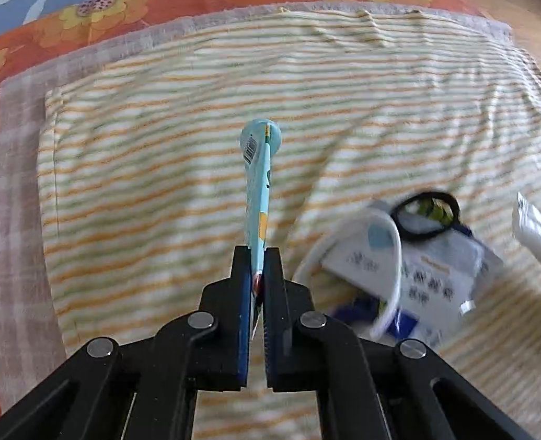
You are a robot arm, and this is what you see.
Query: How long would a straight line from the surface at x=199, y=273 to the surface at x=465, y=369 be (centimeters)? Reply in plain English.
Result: In the real scene, the surface at x=199, y=273 and the surface at x=465, y=369 are separated by 17.2 centimeters, point to point.
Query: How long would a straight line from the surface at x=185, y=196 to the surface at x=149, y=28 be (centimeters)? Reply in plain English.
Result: In the real scene, the surface at x=185, y=196 and the surface at x=149, y=28 are separated by 16.7 centimeters, point to point.
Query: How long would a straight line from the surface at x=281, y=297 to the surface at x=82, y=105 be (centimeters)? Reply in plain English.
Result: In the real scene, the surface at x=281, y=297 and the surface at x=82, y=105 are separated by 20.4 centimeters, point to point.
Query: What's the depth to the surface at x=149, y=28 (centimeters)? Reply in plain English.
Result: Measured from the camera, the surface at x=149, y=28 is 22.8 centimeters away.
